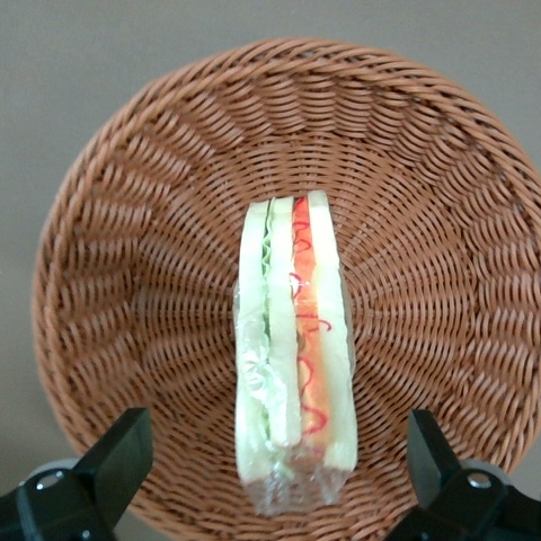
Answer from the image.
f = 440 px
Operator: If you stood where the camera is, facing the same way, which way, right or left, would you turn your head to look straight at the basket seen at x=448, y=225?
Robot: right
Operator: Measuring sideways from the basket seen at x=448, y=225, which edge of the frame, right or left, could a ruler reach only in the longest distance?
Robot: left
